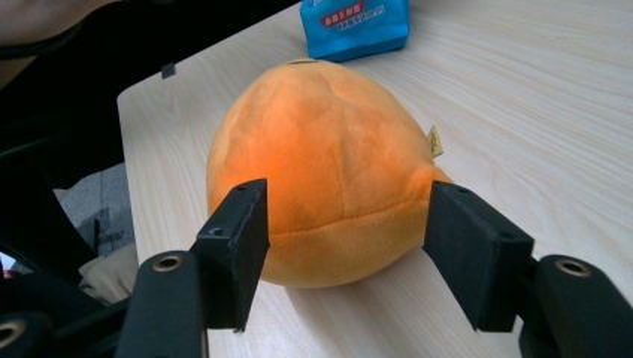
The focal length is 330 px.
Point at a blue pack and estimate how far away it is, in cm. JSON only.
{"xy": [357, 26], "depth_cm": 33.9}
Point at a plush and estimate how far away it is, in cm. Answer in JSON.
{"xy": [336, 157], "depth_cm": 11.3}
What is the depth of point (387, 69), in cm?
33.9
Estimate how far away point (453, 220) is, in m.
0.086
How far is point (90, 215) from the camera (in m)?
1.388
